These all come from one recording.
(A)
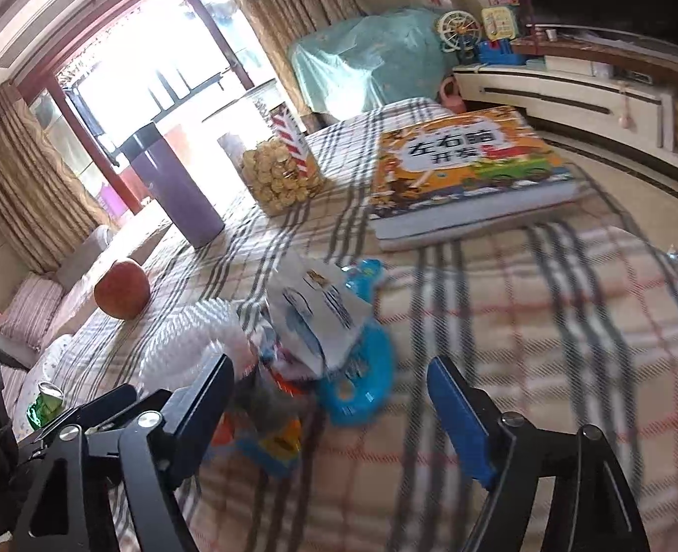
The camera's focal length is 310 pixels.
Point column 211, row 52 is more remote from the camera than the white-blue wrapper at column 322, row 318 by 2.54 m.
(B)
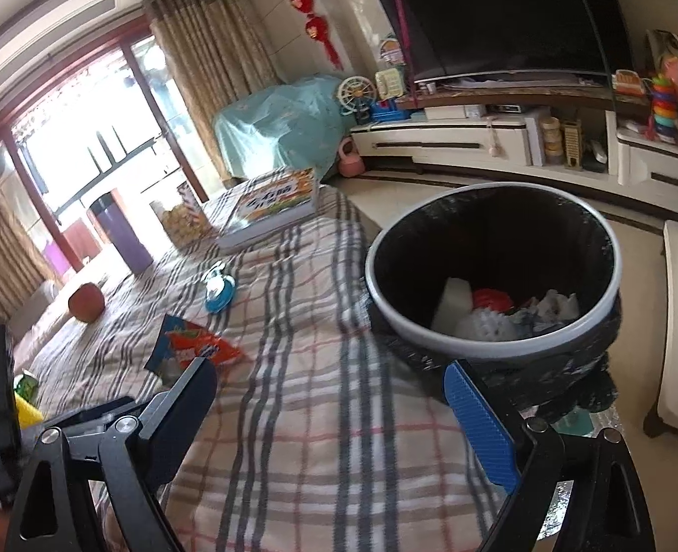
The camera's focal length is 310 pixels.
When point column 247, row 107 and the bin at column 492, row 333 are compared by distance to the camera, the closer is the bin at column 492, row 333.
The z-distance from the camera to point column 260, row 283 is 0.32 m.
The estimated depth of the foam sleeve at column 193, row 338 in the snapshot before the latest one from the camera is 0.17 m.
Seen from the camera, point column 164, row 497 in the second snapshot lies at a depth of 0.15 m.
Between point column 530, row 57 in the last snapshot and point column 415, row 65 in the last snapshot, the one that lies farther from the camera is point column 415, row 65 in the last snapshot.
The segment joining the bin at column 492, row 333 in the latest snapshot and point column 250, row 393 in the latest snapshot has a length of 0.18 m.
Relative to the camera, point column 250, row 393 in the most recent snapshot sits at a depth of 0.21 m.
